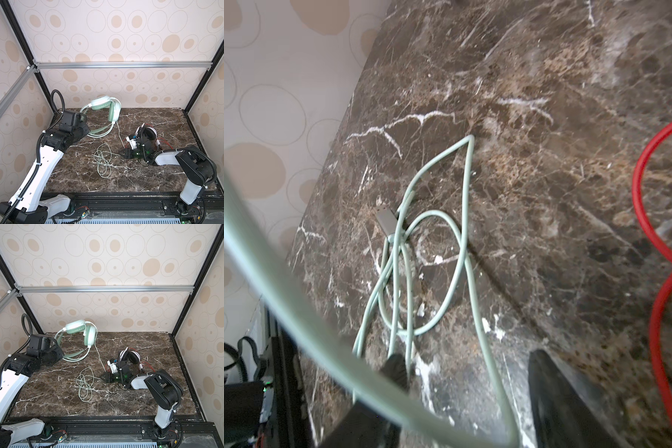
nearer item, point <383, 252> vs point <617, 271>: point <617, 271>
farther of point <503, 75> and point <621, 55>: point <503, 75>
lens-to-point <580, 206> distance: 0.129 meters
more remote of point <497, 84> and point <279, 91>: point <279, 91>
